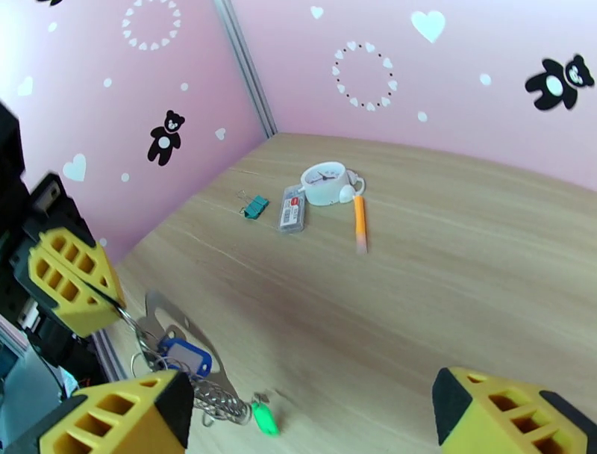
> Would a depth camera at this viewpoint give the green-tagged key located at <264, 418> a lesser depth reading than the small white clock located at <324, 180>?
yes
> If a cord tied at the lens exactly reached the small white clock located at <324, 180>, would it be too short for the green-tagged key located at <264, 418>?
no
> If the robot pushed the green-tagged key located at <264, 418> sideways toward the orange pen located at <359, 202>, would it push to the right or left, as seen by the camera?
right
> Scanning this photo from bottom to top, which of the green-tagged key located at <264, 418> or the orange pen located at <359, 202> do you reach last?
the orange pen
> Which side of the green-tagged key located at <264, 418>, right or left in the image, would need padding to protect it from a sideways knock against the orange pen located at <359, 202>?
right
